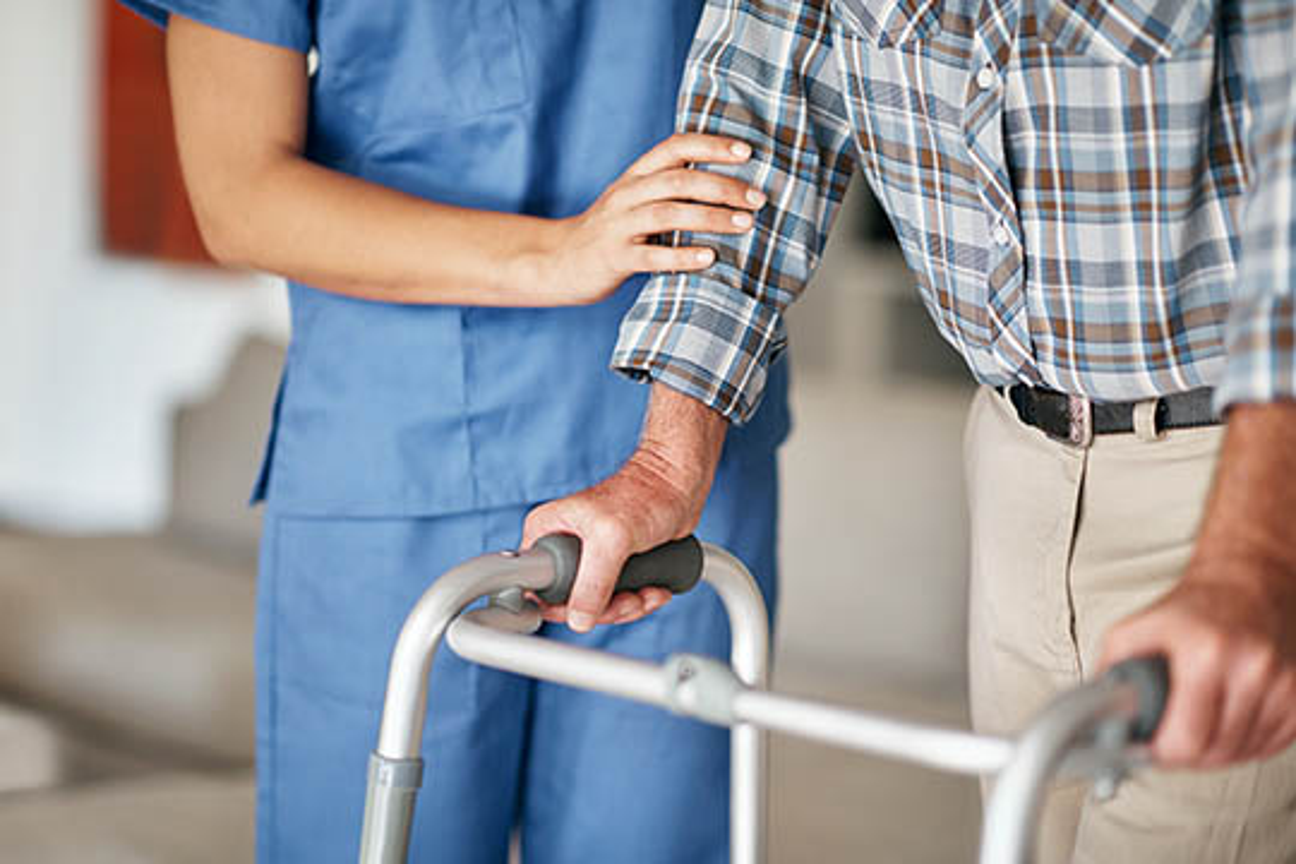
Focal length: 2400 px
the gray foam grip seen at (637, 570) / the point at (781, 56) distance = 42 cm
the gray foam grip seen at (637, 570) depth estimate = 154 cm
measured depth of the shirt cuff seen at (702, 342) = 167 cm
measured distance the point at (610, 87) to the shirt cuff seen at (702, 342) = 26 cm
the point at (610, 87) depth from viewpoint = 183 cm
